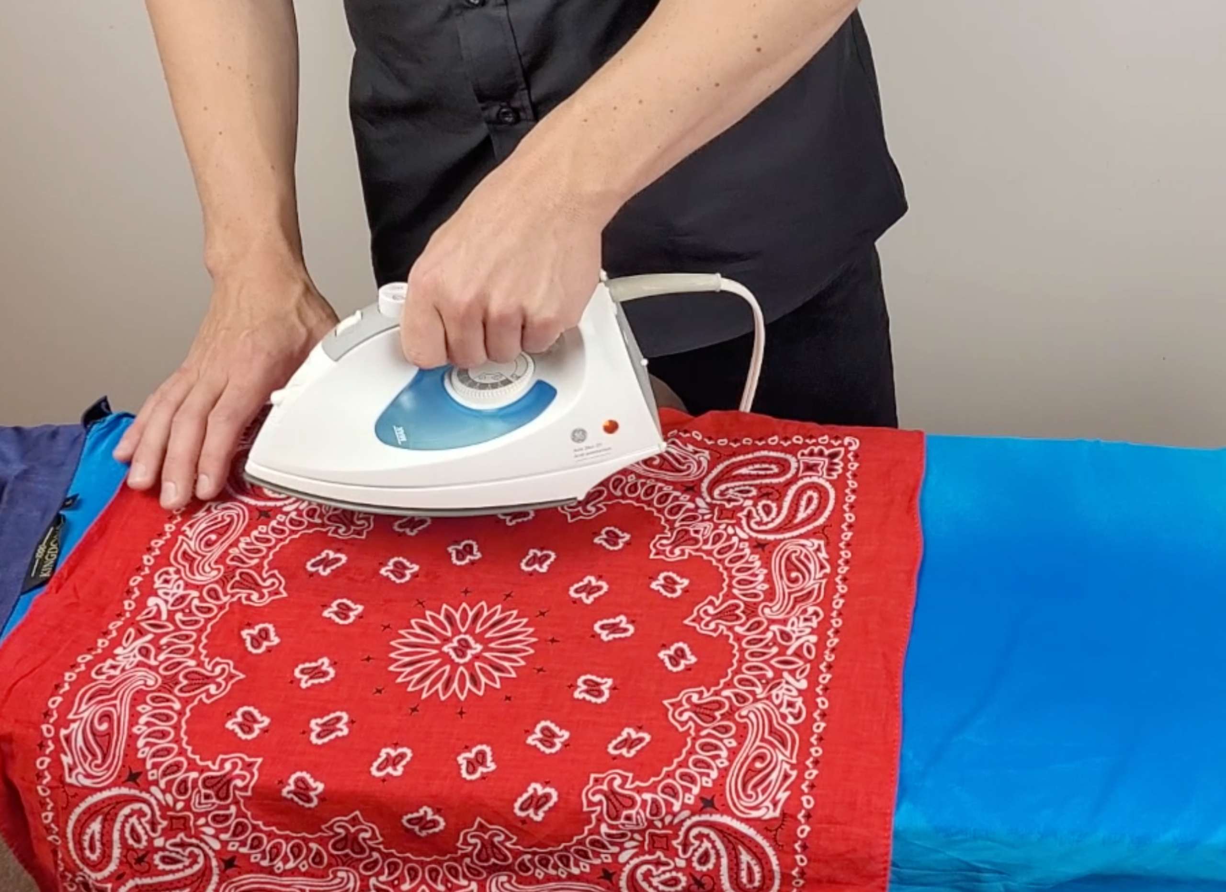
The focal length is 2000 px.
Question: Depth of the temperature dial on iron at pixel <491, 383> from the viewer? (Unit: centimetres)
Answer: The depth is 127.5 cm.

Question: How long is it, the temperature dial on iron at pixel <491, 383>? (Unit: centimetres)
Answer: It's 5.7 cm long.

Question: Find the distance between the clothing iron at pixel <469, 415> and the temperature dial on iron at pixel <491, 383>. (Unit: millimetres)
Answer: About 26 mm, straight-line.

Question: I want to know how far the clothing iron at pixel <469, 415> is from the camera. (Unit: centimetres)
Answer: Approximately 126.7 cm.

